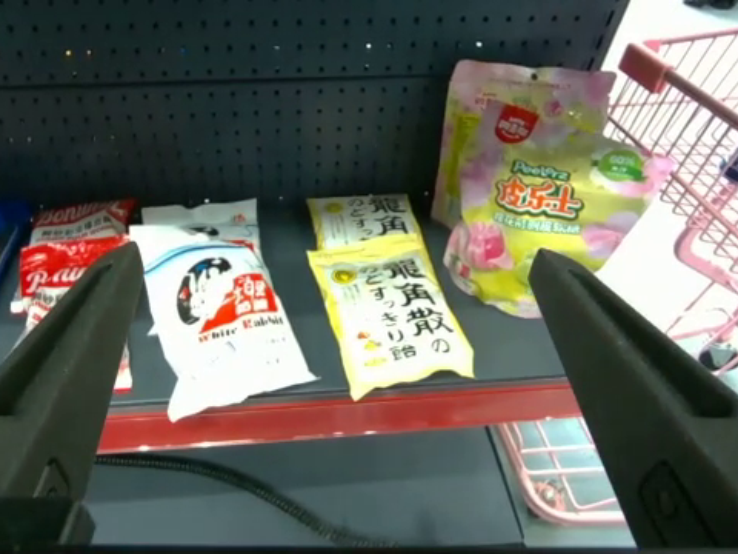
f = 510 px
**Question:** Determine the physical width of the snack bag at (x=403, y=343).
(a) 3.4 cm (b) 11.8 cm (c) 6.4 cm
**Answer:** b

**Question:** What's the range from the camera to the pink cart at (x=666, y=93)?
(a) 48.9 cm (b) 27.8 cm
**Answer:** a

